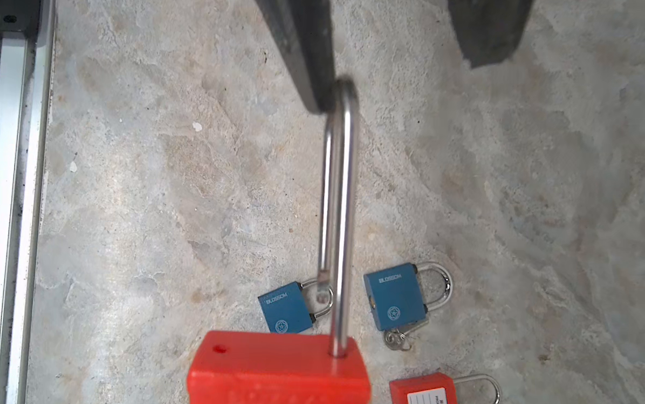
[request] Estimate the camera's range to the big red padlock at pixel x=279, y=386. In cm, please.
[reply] Estimated at 6.6 cm.
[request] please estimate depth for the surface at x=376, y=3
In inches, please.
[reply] Looks like 14.3 in.
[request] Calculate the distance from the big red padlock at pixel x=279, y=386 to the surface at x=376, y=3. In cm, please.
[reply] Just about 36.2 cm.
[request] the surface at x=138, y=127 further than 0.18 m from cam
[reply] Yes.
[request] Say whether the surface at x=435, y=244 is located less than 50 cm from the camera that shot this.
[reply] Yes.
